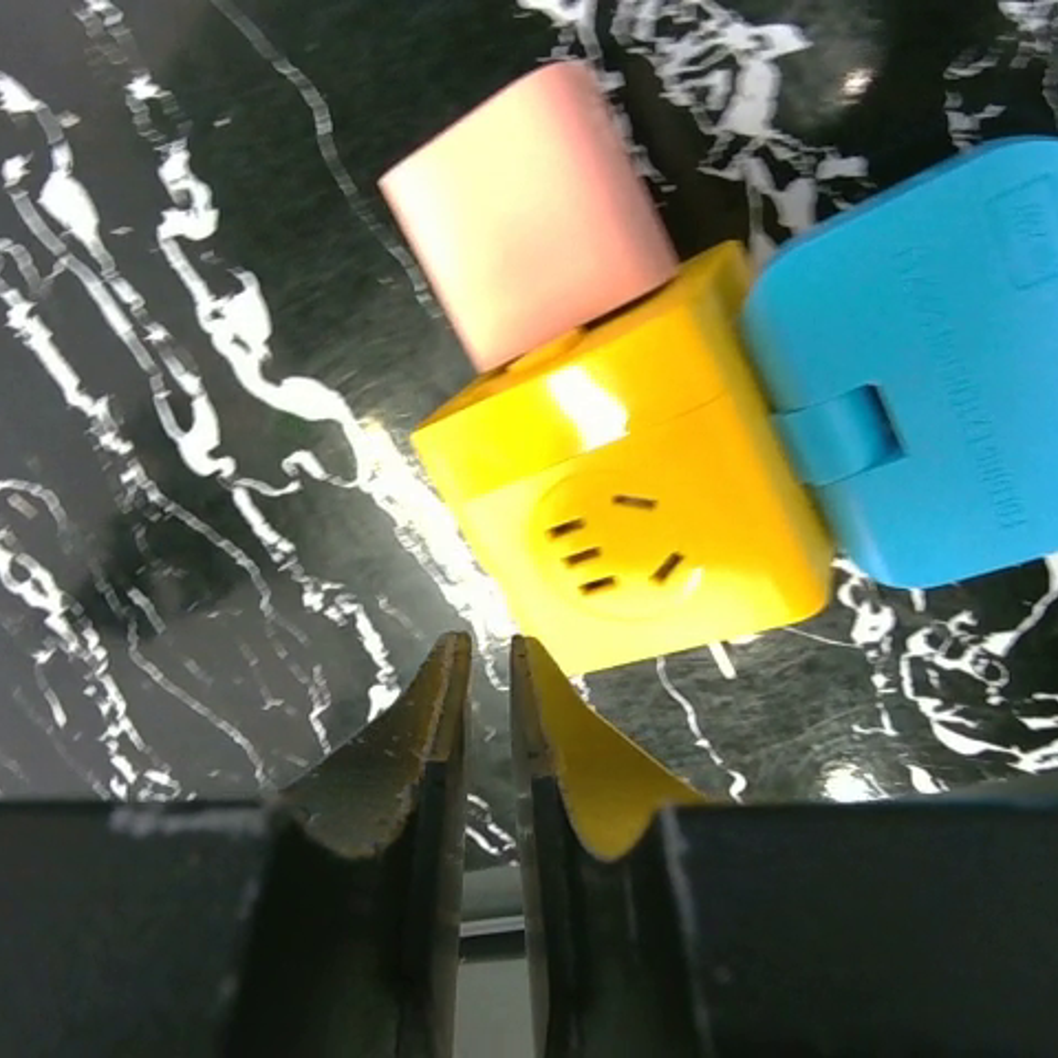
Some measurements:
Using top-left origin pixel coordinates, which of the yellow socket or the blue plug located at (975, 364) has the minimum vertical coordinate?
the blue plug

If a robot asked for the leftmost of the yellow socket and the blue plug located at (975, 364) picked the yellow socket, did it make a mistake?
no

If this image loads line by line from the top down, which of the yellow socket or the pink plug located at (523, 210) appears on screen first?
the pink plug

